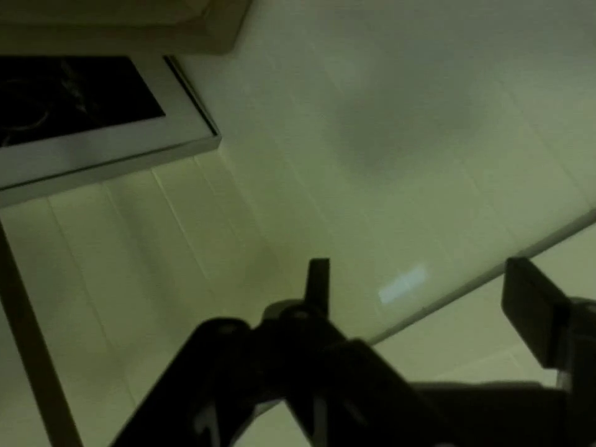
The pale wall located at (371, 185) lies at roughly 589 millimeters from the camera.
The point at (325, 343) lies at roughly 104 millimeters from the camera.
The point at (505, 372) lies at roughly 503 millimeters from the camera.
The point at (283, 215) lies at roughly 763 millimeters from the camera.
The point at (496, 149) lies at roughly 438 millimeters from the camera.
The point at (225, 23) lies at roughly 664 millimeters from the camera.
